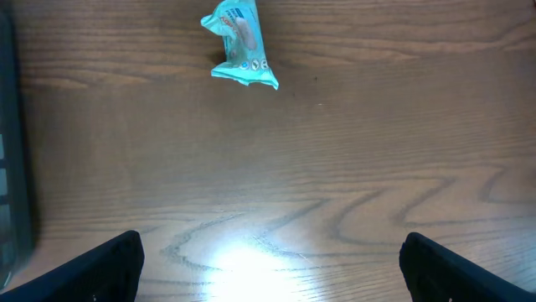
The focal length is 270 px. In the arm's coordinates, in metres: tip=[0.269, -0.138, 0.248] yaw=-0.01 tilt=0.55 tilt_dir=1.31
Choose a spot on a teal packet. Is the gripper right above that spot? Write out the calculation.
Teal packet: at (231, 22)
Going straight down, the gripper lands at: (238, 192)
Gap right in the image ≈ -0.014 m
Gap up in the image ≈ 0.200 m
Image right, in the arm's axes = (cos(yaw), sin(yaw)) = (cos(-0.01), sin(-0.01)) = (1.000, -0.010)
Image up, in the arm's axes = (-sin(yaw), cos(yaw)) = (0.010, 1.000)
Move = gap right × image right + gap up × image up = -0.014 × (1.000, -0.010) + 0.200 × (0.010, 1.000) = (-0.012, 0.200) m
Goal = tip + move = (0.269, -0.138) + (-0.012, 0.200) = (0.257, 0.062) m
Length of the move = √((-0.012)² + 0.200²) = 0.200 m
Lined up (within 0.02 m)? 0.200 ≥ 0.02, so no
